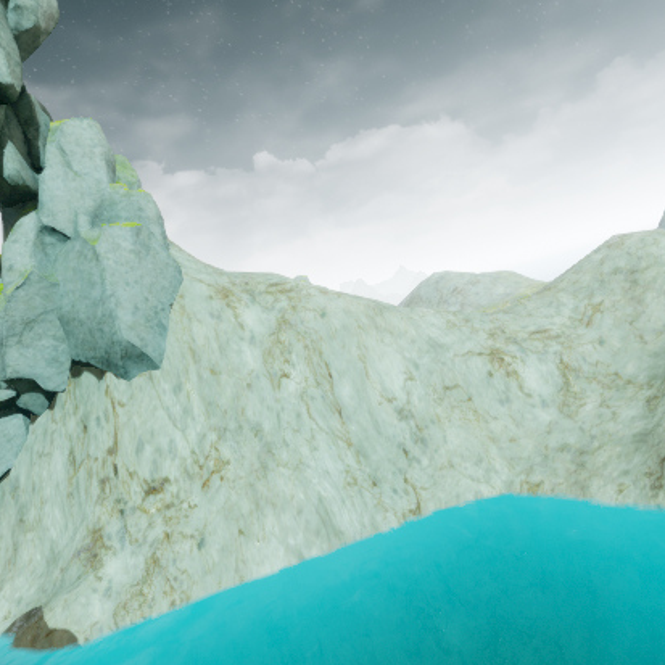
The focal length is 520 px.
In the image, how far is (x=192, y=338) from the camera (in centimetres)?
2195

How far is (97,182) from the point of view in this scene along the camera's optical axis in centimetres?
2224

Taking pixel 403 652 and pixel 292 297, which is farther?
pixel 292 297

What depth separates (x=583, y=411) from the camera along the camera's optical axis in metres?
19.7

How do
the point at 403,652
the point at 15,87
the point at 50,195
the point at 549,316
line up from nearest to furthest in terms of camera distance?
1. the point at 403,652
2. the point at 15,87
3. the point at 50,195
4. the point at 549,316

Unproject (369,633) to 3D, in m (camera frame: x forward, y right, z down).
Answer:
(17.28, 1.18, 9.53)

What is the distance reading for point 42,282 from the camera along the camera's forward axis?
20635 millimetres

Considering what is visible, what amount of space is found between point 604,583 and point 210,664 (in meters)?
12.2

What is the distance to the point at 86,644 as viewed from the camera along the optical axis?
55.6ft

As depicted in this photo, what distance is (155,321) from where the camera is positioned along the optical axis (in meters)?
21.5

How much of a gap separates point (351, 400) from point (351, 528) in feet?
16.2

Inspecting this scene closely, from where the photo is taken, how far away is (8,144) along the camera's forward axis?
19.3 m

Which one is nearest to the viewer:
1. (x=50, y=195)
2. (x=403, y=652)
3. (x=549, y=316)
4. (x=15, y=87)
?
(x=403, y=652)

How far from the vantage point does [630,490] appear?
16125 mm

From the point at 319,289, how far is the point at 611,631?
16.3 m

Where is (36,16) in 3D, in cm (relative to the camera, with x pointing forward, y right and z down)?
(1930, -1169, -1248)

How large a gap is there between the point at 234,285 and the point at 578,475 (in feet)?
52.8

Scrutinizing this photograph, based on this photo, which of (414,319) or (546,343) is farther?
(414,319)

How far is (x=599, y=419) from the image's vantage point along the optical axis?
19.0m

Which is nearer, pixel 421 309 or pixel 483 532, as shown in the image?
pixel 483 532

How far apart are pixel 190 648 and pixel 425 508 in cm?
890

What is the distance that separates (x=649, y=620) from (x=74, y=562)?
18.6m

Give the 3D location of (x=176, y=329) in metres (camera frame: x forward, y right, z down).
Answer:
(22.03, -6.68, -0.21)
